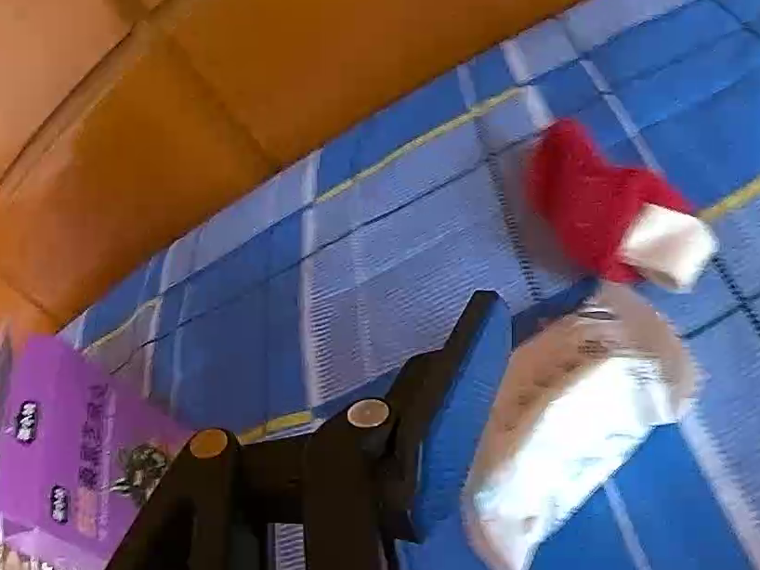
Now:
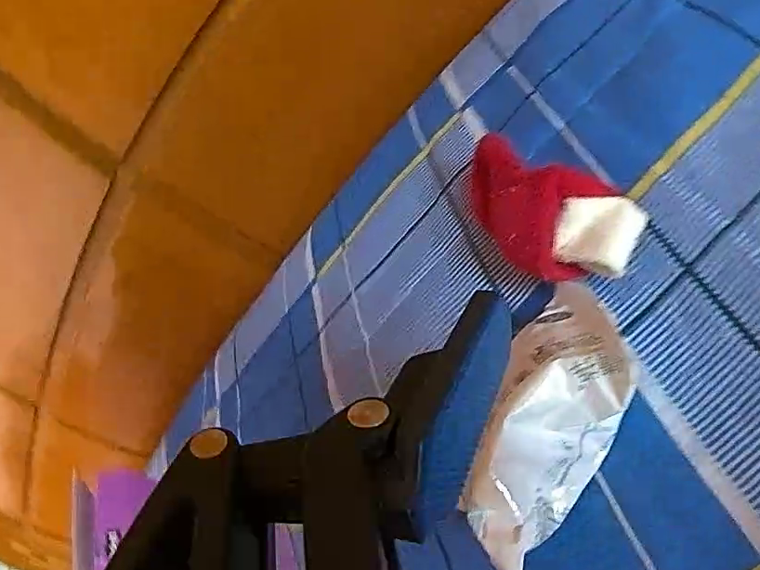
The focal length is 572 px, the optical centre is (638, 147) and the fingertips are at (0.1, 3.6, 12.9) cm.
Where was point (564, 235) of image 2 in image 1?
[634, 237]
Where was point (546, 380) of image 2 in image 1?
[596, 374]
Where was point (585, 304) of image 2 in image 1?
[635, 310]
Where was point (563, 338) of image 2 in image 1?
[614, 337]
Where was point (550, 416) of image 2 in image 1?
[591, 412]
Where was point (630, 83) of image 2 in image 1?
[714, 114]
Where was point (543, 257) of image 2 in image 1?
[609, 253]
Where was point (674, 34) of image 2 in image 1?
out of view
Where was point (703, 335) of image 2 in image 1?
[747, 368]
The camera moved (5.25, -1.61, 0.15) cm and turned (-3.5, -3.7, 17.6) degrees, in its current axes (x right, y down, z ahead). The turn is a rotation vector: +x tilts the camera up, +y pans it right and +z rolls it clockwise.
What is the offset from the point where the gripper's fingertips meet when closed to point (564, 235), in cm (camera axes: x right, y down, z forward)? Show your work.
Match in image 1: (634, 237)
Lens distortion: small
With the camera's turn undone = (634, 237) rotated by (3.5, 3.7, -17.6) degrees = (692, 194)
Shift in x = 692 - 564 = 128 px
Pixels from centre = 692 - 638 = 54 px
Depth = (focal length * move right - pixels from centre * move ahead) / shift = (572 * 5.25 - 54 * 0.15) / 128 = (3003 - 8.1) / 128 = 2994.9 / 128 = 23.4 cm
Right of the camera = (x - centre x) * depth / focal length = (564 - 638) * 23.4 / 572 = -3.0 cm
Down from the camera = (y - centre y) * depth / focal length = (235 - 147) * 23.4 / 572 = 3.6 cm
From the fingertips = (right, down, depth) - fingertips = (-3.0, 3.6, 23.4) - (0.1, 3.6, 12.9) = (-3.1, 0.0, 10.5) cm
Between the fingers? no
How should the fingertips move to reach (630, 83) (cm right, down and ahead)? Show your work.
Match in image 1: (714, 114)
Lens distortion: small
With the camera's turn undone = (714, 114) rotated by (3.5, 3.7, -17.6) degrees = (733, 51)
Shift in x = 733 - 630 = 103 px
Pixels from centre = 733 - 638 = 95 px
Depth = (focal length * move right - pixels from centre * move ahead) / shift = (572 * 5.25 - 95 * 0.15) / 103 = (3003 - 14.25) / 103 = 2988.75 / 103 = 29.0 cm
Right of the camera = (x - centre x) * depth / focal length = (630 - 638) * 29.0 / 572 = -0.4 cm
Down from the camera = (y - centre y) * depth / focal length = (83 - 147) * 29.0 / 572 = -3.2 cm
From the fingertips = (right, down, depth) - fingertips = (-0.4, -3.2, 29.0) - (0.1, 3.6, 12.9) = (-0.5, -6.8, 16.1) cm
Between the fingers? no
